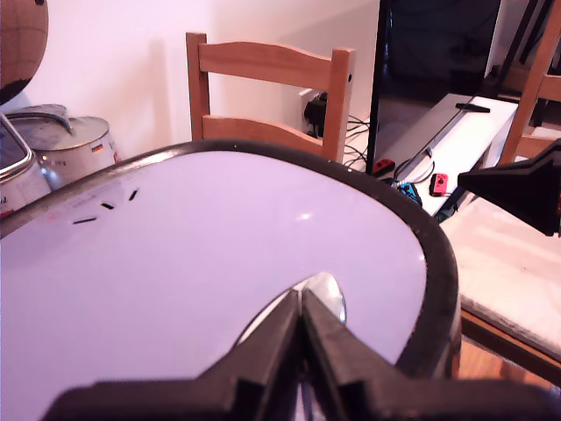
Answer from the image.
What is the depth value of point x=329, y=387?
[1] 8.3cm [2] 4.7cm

[1]

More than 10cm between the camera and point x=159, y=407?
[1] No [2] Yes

[1]

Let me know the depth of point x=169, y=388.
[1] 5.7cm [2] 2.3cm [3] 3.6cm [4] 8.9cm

[1]

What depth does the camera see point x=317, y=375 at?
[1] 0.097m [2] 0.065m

[1]

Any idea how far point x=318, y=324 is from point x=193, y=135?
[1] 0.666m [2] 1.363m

[1]

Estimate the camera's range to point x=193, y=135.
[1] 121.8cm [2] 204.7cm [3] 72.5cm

[3]

